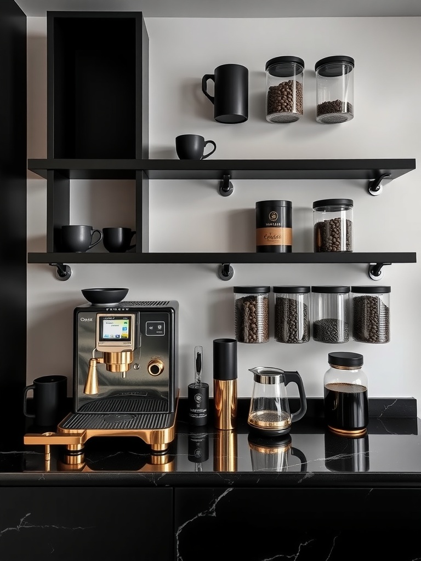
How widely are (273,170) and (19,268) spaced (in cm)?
100

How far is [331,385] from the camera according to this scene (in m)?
1.55

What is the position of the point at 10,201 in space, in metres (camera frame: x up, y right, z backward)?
(0.28, -0.71, -1.53)

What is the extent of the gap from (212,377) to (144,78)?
1159 mm

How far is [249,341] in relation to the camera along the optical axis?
156cm

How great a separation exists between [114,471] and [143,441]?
19cm

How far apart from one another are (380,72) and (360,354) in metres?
1.09

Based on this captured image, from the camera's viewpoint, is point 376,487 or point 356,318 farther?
point 356,318

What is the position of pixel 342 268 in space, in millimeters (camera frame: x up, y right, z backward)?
(48, 519, -1688)

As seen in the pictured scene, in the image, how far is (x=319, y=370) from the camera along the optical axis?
1.70m

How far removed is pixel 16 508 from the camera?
1.17 meters

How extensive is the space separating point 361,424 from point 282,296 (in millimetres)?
514

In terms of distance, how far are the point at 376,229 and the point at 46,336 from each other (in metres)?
1.36

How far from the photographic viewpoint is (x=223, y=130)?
66.3 inches

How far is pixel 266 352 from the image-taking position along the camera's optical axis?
170 centimetres

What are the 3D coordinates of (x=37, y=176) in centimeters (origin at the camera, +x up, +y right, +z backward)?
(40, -67, -167)

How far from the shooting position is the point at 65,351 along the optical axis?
1696 millimetres

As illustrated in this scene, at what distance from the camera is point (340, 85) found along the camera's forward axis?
5.16 feet

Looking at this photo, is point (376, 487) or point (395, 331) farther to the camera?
point (395, 331)

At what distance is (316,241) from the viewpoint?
5.12 feet

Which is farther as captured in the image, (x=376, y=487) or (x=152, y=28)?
(x=152, y=28)
